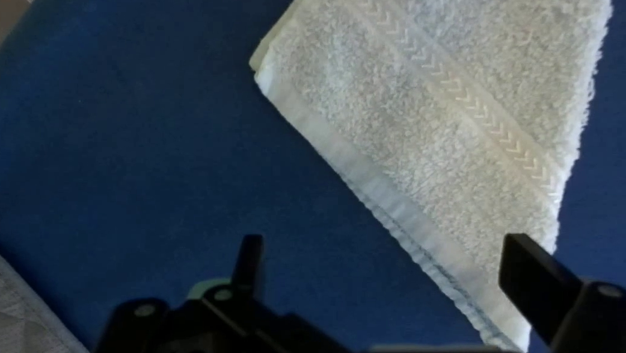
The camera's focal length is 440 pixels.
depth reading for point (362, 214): 24 cm
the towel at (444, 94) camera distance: 21 cm
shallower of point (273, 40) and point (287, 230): point (273, 40)
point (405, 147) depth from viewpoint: 22 cm
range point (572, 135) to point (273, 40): 15 cm
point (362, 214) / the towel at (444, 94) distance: 8 cm
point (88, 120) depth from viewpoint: 24 cm
